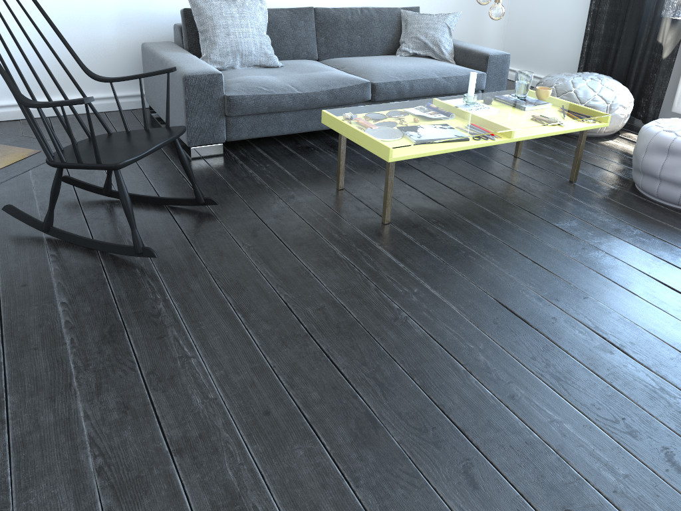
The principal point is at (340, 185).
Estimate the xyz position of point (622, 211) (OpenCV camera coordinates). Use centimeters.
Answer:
(140, 13, 292)

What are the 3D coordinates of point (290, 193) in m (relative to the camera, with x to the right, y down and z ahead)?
(-0.25, 0.04, 2.93)

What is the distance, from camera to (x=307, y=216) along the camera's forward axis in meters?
2.69

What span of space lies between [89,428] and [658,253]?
229 cm

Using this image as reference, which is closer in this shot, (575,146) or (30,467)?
(30,467)

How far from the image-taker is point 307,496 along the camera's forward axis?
1.35 metres

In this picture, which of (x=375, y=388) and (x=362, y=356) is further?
(x=362, y=356)

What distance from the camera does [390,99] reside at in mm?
3776

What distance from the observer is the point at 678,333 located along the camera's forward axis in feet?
6.56

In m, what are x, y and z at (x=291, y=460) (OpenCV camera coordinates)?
(-0.12, 0.67, 1.44)

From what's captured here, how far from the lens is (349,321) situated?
1.97 metres

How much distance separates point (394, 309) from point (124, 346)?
2.92 feet

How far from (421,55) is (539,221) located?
6.73 ft

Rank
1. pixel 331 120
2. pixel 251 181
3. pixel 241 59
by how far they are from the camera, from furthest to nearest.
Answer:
pixel 241 59
pixel 251 181
pixel 331 120

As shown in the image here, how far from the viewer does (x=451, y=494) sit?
4.50 ft

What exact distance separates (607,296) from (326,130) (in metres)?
2.17

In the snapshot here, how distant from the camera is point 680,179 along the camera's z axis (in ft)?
9.51

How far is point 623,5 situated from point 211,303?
12.8 ft

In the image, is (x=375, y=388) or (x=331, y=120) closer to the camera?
(x=375, y=388)

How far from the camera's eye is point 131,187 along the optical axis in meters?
2.90

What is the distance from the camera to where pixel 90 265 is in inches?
87.5

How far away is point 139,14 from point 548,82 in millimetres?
2858

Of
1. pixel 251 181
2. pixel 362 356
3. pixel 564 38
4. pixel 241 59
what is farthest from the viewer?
pixel 564 38
